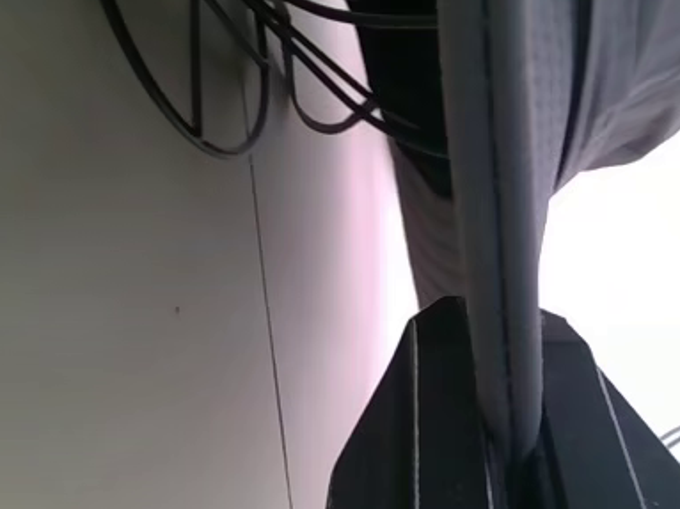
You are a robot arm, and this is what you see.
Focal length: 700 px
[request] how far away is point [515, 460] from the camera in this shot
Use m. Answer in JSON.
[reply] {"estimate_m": 0.064}
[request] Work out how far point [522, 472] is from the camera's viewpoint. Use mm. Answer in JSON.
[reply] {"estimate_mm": 64}
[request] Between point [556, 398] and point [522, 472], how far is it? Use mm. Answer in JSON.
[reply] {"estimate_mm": 8}
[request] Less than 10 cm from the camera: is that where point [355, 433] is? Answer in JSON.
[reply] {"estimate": true}
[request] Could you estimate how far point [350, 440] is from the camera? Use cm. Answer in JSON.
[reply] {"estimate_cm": 6.6}
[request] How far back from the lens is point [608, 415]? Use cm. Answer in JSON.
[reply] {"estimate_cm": 6.5}
